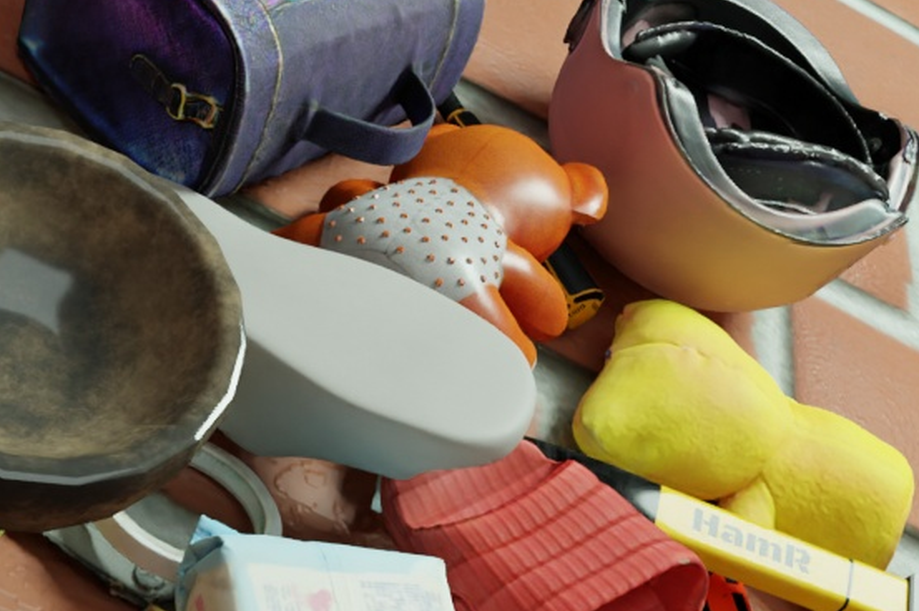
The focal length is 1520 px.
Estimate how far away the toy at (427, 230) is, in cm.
82.5
